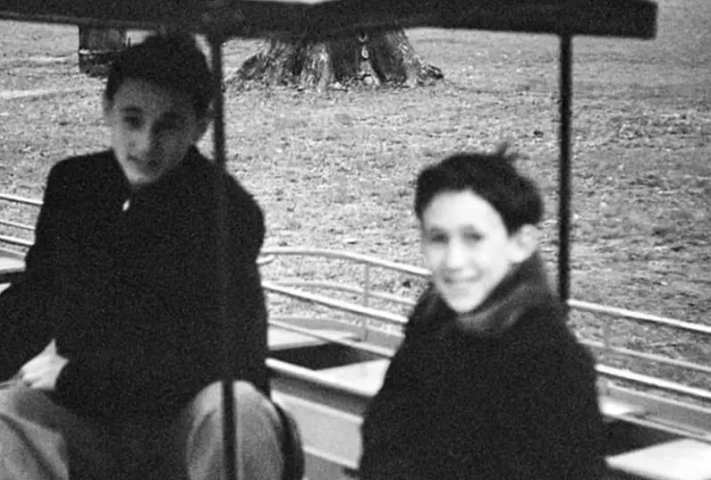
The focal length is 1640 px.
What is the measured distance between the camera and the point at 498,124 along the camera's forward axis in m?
13.7

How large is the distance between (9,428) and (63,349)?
342 millimetres

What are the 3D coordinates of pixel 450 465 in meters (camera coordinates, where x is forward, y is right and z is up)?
(3.31, 0.19, -0.46)

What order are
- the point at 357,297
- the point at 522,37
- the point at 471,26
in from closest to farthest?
the point at 471,26, the point at 357,297, the point at 522,37

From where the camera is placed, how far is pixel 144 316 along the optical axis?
4005mm

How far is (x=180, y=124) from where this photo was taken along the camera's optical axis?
4.09m

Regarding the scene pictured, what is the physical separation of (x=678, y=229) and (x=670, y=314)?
1.90m

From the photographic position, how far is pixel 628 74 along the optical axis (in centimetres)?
1662

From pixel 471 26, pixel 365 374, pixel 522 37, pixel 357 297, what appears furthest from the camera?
pixel 522 37

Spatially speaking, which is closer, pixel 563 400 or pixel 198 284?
pixel 563 400

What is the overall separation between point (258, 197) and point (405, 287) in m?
2.82

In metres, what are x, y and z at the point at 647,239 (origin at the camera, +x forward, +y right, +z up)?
(10.13, 1.82, 0.01)

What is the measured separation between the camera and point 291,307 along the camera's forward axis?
9.13 meters

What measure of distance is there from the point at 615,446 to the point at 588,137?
8.62 metres

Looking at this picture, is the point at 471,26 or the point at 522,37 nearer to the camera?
the point at 471,26

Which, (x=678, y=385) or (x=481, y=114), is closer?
(x=678, y=385)

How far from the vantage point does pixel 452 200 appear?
331 cm

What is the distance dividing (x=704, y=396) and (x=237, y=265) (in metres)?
1.21

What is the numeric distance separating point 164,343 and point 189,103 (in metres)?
0.60

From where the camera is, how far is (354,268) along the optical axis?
971cm

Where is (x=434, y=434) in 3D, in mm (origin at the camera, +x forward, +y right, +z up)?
(3328, 160, -396)

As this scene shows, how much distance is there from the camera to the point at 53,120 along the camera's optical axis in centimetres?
1572

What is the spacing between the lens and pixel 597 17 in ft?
12.4
